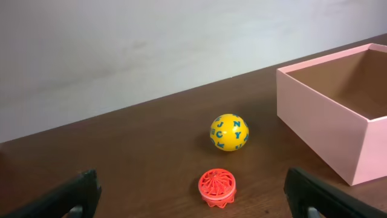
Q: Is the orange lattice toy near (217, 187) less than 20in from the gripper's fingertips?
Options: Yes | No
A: Yes
